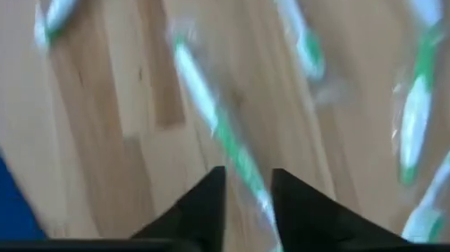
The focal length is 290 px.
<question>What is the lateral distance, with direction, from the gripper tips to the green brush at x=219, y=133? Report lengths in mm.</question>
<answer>Left by 13 millimetres</answer>
